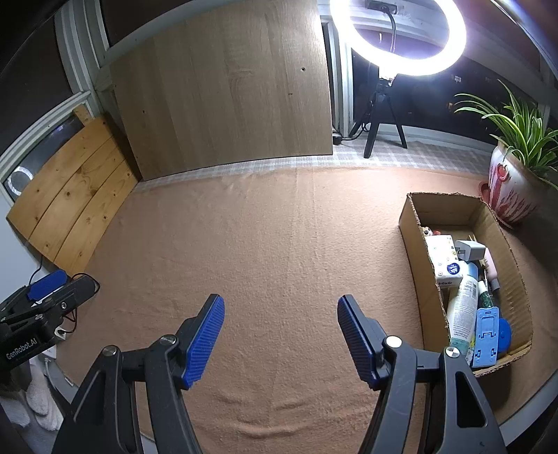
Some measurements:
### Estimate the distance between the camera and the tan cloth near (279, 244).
I'd say 330mm.

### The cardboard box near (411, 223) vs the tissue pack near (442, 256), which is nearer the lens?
The tissue pack, by the look of it.

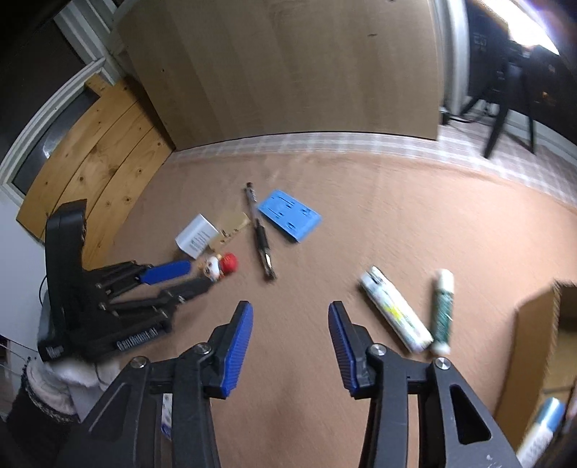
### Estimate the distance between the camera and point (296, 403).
I'd say 163mm.

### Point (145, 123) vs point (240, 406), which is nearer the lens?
Point (240, 406), by the look of it.

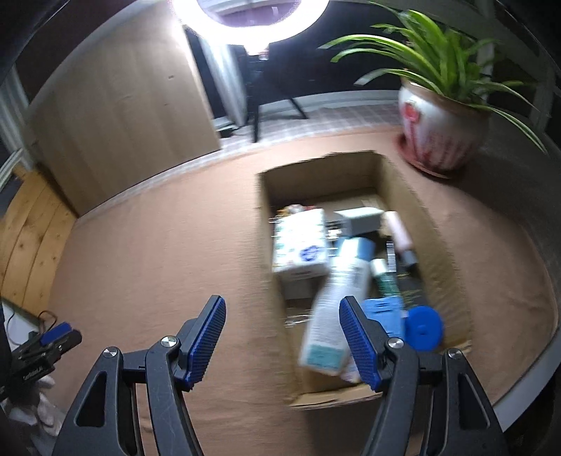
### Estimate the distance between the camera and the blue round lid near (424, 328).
I'd say 166mm.

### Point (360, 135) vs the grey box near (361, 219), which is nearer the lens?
The grey box near (361, 219), by the look of it.

